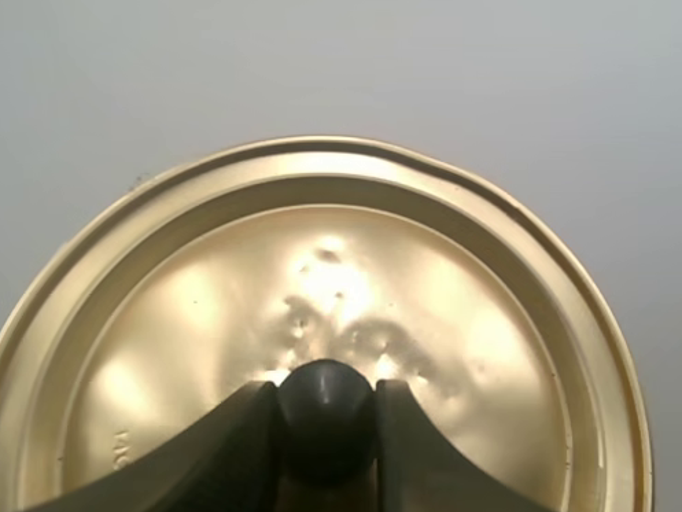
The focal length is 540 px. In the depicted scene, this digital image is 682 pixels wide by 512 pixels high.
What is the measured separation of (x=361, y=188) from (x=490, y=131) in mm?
228

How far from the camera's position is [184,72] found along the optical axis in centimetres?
36.3

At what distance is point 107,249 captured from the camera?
0.145 m

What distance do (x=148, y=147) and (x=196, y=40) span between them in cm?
7.7

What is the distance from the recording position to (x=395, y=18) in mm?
355

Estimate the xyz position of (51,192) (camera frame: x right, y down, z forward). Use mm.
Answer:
(-188, -41, 363)

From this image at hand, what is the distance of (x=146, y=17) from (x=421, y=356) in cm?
32.3

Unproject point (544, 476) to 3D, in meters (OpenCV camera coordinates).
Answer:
(0.053, 0.058, 0.135)

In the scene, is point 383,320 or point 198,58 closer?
point 383,320

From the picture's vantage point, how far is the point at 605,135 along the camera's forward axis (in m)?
0.348

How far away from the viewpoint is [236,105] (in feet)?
1.176

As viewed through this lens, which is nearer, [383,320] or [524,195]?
[383,320]

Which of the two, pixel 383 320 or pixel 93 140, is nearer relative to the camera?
pixel 383 320

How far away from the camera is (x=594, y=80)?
34.7 cm

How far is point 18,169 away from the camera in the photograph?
36.4 cm

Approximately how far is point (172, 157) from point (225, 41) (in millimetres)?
84

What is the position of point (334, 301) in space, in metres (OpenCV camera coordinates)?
(-0.002, 0.012, 0.146)

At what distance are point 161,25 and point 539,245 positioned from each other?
314 mm

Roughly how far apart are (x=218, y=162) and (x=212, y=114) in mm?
222

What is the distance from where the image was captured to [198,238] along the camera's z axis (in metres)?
0.154

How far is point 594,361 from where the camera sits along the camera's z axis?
136mm
